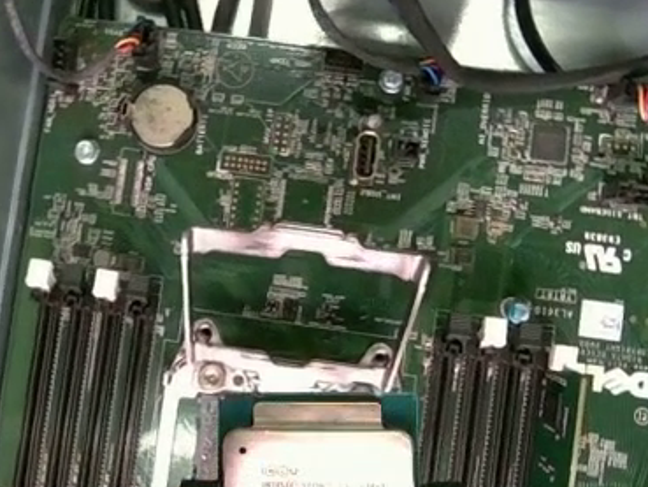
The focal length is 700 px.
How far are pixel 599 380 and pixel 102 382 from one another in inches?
6.10

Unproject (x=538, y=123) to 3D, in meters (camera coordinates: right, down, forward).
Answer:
(0.068, -0.038, 0.225)

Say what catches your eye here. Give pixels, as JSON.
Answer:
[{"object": "cpu cover", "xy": [301, 243]}, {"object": "thin rod", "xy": [185, 290]}]

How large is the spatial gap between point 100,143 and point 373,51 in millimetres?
95

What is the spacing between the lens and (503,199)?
22.4 centimetres

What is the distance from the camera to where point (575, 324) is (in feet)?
0.738

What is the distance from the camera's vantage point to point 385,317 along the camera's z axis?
222 mm

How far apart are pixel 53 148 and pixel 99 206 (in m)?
0.024

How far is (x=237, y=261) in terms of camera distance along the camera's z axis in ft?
0.724

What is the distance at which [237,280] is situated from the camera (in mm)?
221

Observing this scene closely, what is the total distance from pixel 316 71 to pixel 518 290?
0.094 metres

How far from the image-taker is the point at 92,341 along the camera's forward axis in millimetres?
216

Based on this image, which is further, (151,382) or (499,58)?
(499,58)

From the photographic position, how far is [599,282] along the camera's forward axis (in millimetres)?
225

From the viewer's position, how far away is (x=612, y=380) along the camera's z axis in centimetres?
22.5

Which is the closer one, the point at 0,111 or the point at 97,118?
the point at 0,111

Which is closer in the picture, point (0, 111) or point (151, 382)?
point (0, 111)

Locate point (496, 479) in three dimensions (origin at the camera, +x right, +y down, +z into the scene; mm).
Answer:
(52, 72, 220)
